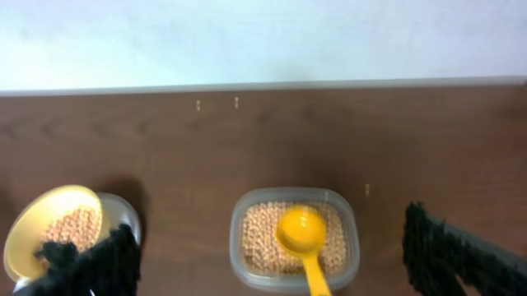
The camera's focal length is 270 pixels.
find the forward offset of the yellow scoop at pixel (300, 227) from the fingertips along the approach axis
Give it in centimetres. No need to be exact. 21 cm
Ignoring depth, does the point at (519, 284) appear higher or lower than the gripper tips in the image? Lower
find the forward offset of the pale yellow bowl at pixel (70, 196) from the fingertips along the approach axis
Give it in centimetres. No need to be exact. 24 cm
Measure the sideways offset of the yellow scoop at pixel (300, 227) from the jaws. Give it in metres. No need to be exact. Right: 0.05 m
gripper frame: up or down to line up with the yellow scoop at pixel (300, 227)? Down
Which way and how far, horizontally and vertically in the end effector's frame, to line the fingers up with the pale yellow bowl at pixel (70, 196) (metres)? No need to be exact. Left: 0.27 m and down: 0.15 m
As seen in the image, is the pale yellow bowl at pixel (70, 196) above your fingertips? Yes
